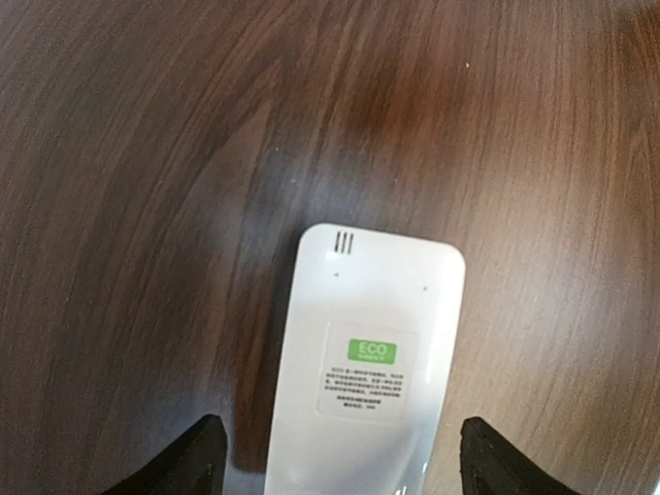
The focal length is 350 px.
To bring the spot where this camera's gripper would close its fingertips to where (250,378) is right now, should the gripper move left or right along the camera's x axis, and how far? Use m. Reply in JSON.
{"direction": "left", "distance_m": 0.034}

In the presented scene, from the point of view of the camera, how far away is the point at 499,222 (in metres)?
0.13

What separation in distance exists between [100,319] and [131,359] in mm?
22

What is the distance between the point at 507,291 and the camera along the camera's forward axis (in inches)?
4.88

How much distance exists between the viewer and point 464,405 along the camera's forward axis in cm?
11.9

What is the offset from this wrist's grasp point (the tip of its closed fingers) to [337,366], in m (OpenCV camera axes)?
(-0.001, -0.020, 0.010)

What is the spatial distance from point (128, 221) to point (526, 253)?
0.533ft

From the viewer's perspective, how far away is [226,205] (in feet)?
0.41

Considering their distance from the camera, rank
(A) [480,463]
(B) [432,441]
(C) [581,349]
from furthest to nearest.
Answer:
(C) [581,349]
(B) [432,441]
(A) [480,463]

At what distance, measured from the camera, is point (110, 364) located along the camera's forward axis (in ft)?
0.39

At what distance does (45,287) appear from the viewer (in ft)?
0.40

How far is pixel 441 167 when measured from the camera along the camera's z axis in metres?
0.13

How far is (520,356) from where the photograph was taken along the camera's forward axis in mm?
122

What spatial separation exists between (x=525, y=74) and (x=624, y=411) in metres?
0.17

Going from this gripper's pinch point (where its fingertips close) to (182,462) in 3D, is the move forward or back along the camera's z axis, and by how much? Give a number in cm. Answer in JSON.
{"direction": "back", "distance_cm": 2.7}

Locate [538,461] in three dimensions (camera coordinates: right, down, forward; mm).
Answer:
(88, 89, 117)

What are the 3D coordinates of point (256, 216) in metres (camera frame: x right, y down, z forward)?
(-0.030, -0.015, 0.125)

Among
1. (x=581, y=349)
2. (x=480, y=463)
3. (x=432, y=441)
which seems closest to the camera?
(x=480, y=463)

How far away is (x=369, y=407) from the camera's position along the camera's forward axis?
10.2 centimetres

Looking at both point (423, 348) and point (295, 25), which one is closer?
point (423, 348)

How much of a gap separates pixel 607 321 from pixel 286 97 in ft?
0.56

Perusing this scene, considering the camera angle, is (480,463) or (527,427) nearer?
(480,463)

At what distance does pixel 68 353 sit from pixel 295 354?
108mm

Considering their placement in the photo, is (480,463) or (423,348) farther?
(423,348)

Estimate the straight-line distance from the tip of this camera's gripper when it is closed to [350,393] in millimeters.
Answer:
14

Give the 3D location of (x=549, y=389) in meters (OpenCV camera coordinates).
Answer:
(0.088, 0.055, 0.120)

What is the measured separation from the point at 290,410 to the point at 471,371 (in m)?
0.07
